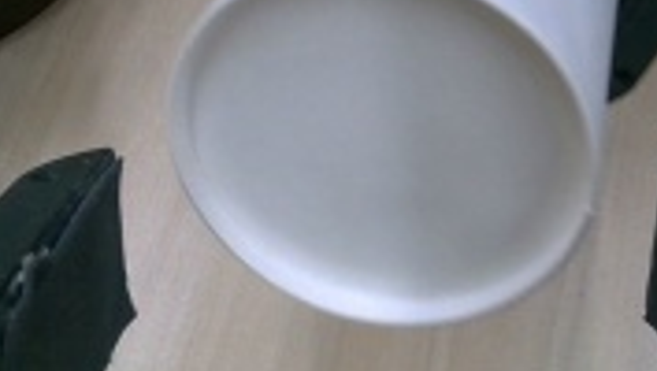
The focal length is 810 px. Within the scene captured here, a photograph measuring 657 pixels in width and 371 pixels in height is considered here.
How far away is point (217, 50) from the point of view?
0.316ft

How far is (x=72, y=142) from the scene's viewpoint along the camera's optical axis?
195 mm

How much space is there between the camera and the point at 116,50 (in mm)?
207

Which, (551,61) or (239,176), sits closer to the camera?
(551,61)

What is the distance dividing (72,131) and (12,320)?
136 mm

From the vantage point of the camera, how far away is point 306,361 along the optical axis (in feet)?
0.586

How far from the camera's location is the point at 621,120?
21.2 centimetres

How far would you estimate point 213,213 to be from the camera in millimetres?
111

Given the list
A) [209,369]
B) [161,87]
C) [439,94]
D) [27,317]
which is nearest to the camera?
[27,317]

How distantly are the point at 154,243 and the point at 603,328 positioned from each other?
0.345ft

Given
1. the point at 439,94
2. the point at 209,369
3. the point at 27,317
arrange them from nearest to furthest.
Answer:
the point at 27,317, the point at 439,94, the point at 209,369

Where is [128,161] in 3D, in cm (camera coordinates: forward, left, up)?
(19.5, 4.9, 0.6)

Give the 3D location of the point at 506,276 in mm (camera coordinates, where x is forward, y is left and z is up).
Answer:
(105, -23, -12)

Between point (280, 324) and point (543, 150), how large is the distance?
0.101 meters

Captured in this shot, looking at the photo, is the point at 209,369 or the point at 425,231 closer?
the point at 425,231

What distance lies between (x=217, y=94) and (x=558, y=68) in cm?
4.1

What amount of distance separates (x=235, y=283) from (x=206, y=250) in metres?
0.011

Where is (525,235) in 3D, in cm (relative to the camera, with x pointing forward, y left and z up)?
(10.1, -2.4, -0.6)

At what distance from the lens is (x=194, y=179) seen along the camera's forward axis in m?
0.108

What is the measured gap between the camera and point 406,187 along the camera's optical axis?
102 millimetres

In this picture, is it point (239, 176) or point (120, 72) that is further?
point (120, 72)

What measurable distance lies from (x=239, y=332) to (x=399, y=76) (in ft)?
0.334

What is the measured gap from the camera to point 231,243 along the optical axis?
0.369 ft
